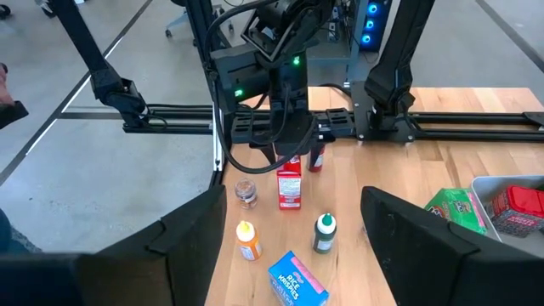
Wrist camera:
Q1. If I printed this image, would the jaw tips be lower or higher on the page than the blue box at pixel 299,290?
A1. higher

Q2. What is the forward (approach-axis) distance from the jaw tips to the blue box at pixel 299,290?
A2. 16.0 cm

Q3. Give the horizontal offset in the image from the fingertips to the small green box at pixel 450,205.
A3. 25.0 cm right

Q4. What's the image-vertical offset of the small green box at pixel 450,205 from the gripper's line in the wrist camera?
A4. 15.8 cm down

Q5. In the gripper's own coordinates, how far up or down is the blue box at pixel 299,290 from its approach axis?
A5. 22.2 cm down

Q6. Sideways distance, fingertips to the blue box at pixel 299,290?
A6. 2.4 cm right

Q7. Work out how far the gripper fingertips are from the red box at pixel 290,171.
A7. 34.5 cm

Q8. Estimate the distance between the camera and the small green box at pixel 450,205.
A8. 39.7 cm

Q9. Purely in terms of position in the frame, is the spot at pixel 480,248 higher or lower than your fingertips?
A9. lower

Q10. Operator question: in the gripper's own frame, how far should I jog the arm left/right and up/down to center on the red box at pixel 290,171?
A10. 2.0 cm right, then 13.5 cm down

